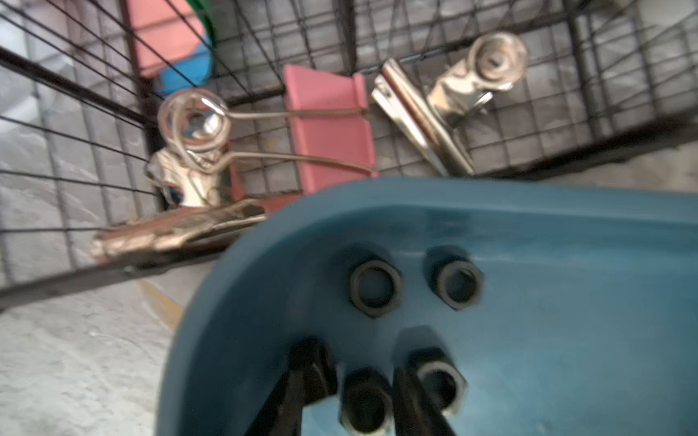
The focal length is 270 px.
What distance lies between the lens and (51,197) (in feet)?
0.406

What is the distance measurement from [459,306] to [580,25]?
4.62 inches

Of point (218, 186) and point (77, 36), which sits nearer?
point (218, 186)

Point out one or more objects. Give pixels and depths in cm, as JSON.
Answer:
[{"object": "nut", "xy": [365, 404], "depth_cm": 10.1}]

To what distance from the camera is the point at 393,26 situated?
11.7cm

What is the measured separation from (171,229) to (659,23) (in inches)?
7.40

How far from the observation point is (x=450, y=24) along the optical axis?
4.59 inches

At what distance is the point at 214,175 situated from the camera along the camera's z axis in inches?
3.86

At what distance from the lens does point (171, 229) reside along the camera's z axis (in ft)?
0.278

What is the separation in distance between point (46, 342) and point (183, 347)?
4.99 inches

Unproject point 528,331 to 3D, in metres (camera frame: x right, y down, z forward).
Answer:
(0.069, 0.041, 0.105)

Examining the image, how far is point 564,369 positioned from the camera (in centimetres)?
10.5

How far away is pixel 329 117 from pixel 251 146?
0.134 feet

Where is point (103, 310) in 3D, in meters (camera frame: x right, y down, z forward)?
(-0.111, 0.039, 0.122)

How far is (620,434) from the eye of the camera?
0.346ft

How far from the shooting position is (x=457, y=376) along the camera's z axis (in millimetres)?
102
